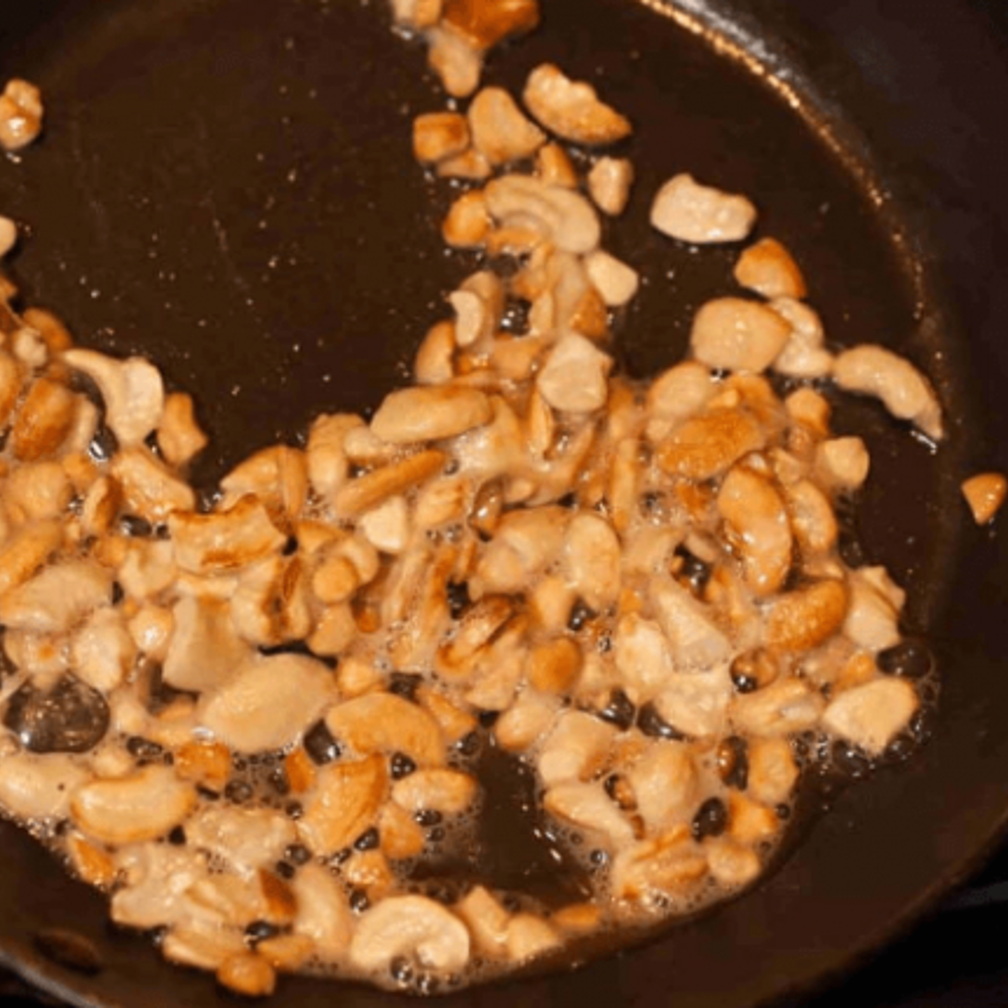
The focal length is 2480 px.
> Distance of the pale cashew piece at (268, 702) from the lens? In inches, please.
17.2 in.
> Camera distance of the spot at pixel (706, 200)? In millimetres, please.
470 mm.
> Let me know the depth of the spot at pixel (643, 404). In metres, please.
0.461 m.
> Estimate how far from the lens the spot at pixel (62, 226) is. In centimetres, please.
46.6 cm.
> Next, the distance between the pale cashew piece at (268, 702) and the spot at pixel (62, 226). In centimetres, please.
10.1 cm.
